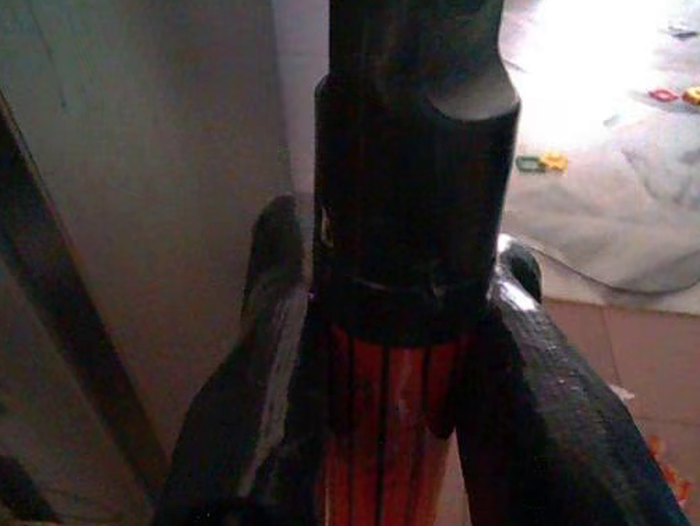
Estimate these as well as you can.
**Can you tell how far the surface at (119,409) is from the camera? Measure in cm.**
54.3 cm.

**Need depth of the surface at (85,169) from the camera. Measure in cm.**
43.0 cm.

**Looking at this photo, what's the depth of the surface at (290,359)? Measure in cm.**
6.4 cm.

